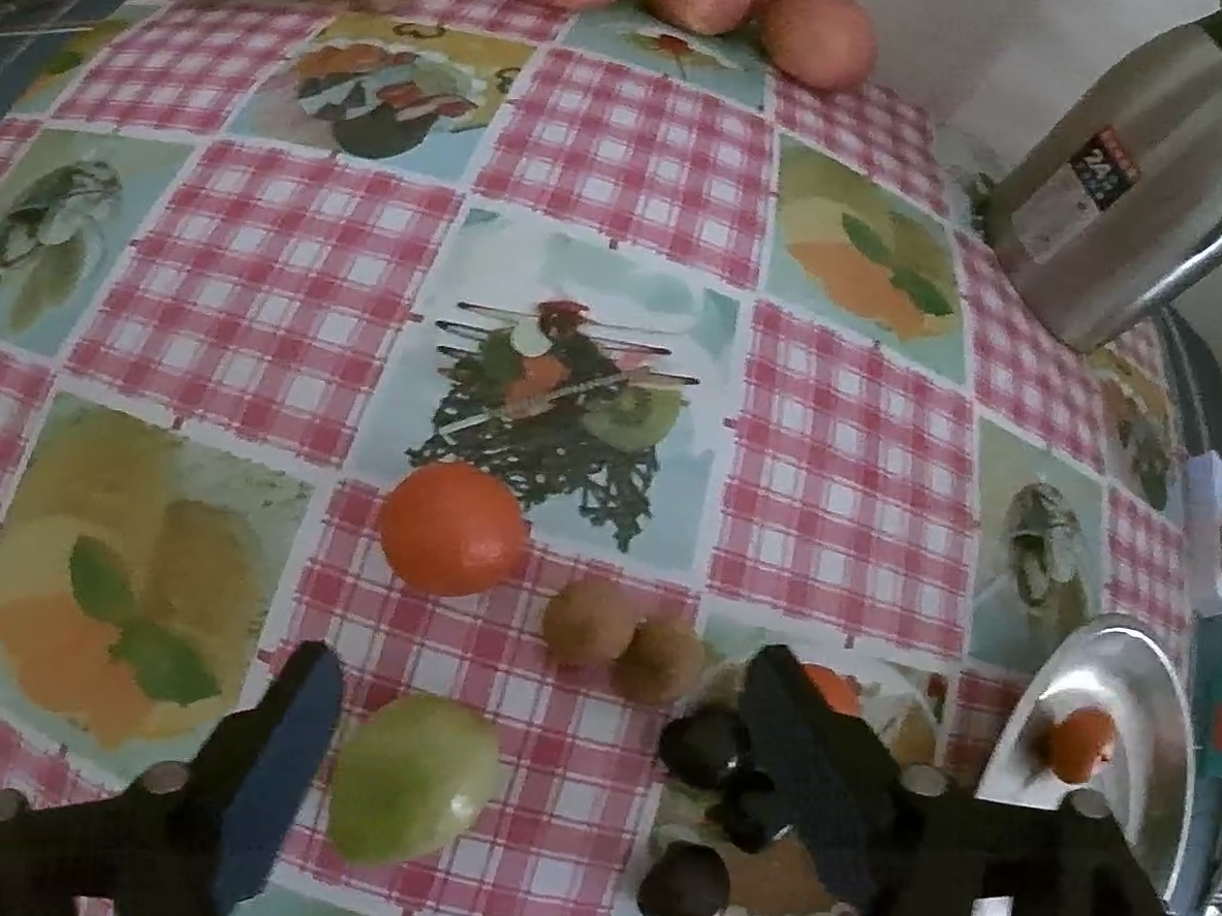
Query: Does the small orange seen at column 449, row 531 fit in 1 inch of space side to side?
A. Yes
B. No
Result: B.
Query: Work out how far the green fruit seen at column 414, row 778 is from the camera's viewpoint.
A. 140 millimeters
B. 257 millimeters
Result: A.
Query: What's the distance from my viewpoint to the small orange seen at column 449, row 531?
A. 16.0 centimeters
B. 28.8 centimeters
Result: A.
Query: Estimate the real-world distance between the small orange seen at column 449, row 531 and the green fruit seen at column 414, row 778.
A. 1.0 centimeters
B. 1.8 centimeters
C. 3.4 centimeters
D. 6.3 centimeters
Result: D.
